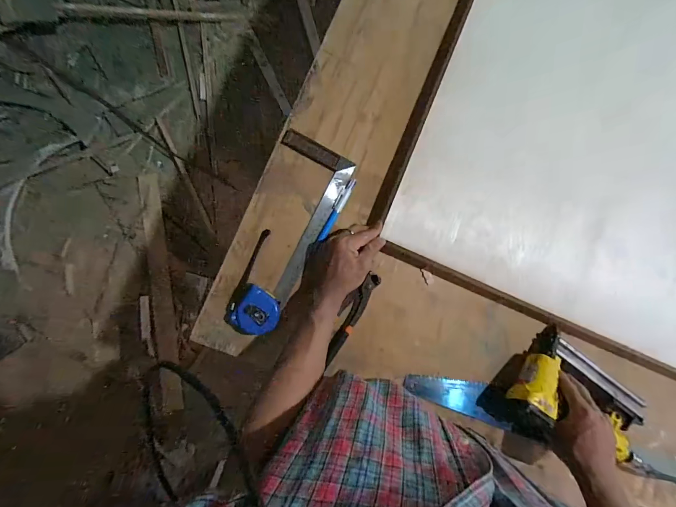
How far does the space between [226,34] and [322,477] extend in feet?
5.190

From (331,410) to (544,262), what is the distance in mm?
457

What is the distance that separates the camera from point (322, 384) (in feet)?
1.358

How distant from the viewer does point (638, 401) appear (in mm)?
571

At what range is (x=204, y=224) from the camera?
1317 mm

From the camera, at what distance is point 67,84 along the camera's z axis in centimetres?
119.1

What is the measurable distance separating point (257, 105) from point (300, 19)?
0.416m

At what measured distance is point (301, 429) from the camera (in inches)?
12.78

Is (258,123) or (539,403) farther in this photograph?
(258,123)

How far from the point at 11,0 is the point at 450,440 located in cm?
176.0

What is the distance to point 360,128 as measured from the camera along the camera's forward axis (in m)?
0.565

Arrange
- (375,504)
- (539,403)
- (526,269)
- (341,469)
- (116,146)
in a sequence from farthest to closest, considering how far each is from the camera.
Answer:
(116,146)
(526,269)
(539,403)
(341,469)
(375,504)

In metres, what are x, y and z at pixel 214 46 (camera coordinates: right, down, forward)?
(-0.502, -0.841, 1.313)

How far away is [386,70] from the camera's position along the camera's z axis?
58.2 cm

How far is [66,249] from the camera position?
116.9 cm

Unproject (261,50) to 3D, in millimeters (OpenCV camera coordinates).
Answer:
(-323, -859, 1367)

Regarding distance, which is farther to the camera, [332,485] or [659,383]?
[659,383]

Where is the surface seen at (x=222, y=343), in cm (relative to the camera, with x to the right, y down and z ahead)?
(-18.2, 14.0, 51.4)

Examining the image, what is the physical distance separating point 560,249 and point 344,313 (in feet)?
1.312

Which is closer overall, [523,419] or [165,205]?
[523,419]

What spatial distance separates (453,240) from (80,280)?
1.284m

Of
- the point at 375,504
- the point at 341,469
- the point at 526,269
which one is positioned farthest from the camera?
the point at 526,269

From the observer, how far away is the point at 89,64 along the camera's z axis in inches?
47.58
